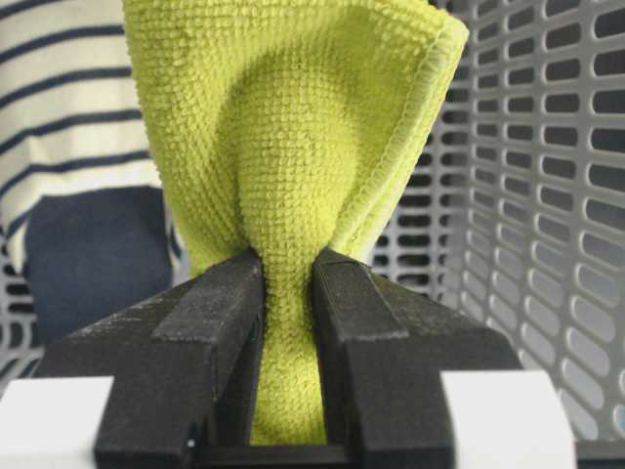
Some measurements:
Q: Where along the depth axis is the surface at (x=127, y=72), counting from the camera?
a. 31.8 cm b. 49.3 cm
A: a
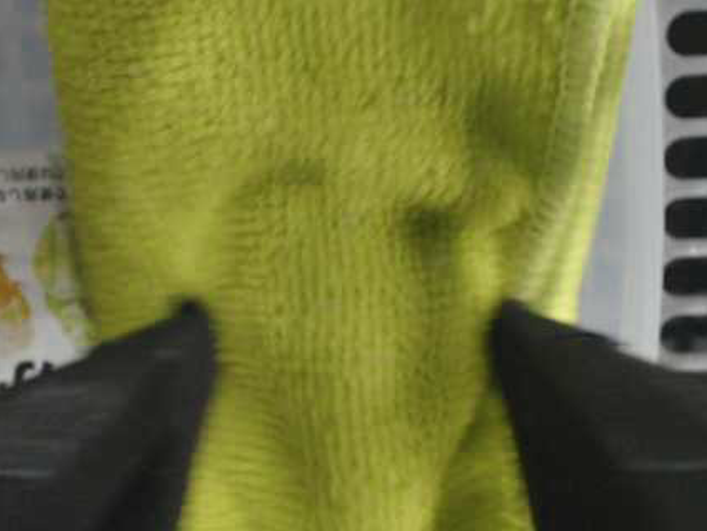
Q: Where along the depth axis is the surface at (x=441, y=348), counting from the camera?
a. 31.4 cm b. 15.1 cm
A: b
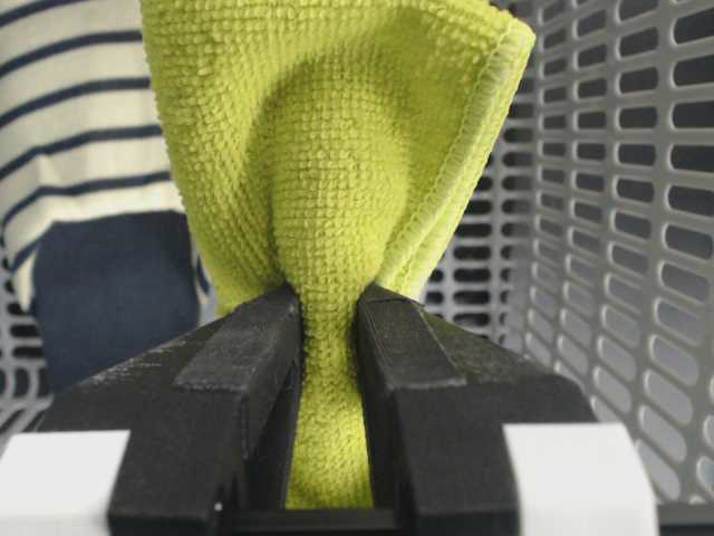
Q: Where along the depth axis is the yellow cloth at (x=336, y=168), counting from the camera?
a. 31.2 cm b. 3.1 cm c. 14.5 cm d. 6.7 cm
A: c
